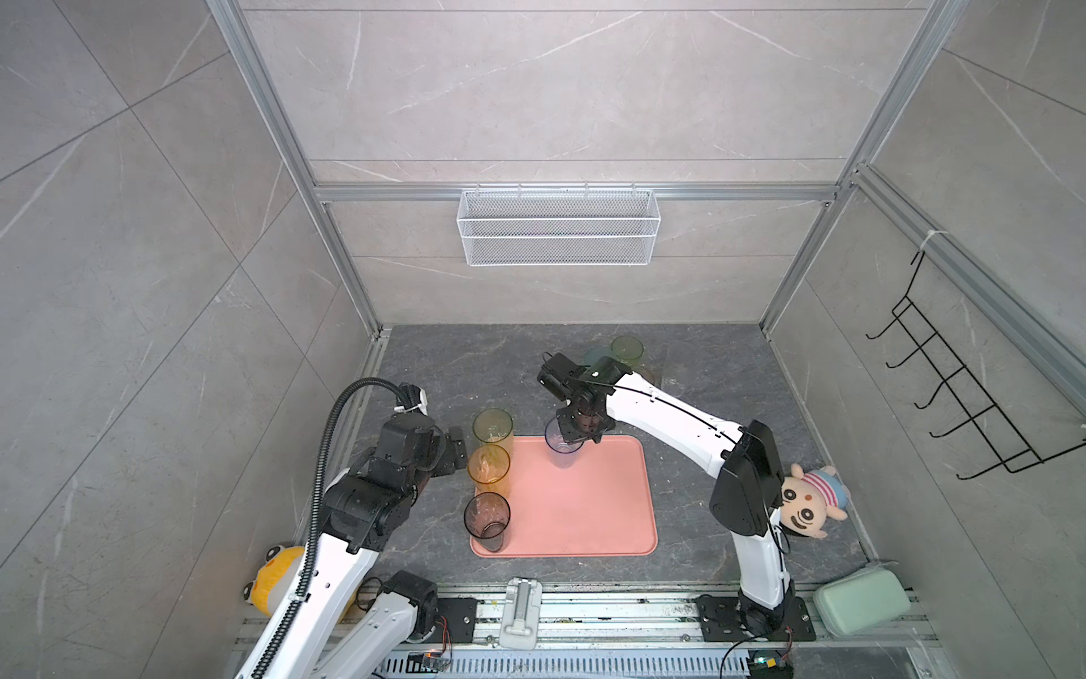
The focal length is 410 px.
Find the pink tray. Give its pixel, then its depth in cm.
(528, 507), 93.9 cm
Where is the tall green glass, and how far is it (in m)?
(488, 422), 0.863 m
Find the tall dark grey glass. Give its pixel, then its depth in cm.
(486, 521), 83.7 cm
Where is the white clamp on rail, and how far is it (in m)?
(518, 629), 0.718 m
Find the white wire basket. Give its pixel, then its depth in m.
(508, 235), 0.957 m
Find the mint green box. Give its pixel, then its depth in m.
(836, 610), 0.724 m
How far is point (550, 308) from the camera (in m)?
1.22
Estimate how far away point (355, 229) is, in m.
1.03
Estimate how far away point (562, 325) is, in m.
1.24
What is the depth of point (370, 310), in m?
1.21
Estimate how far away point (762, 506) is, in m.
0.52
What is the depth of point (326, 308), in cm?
103.5
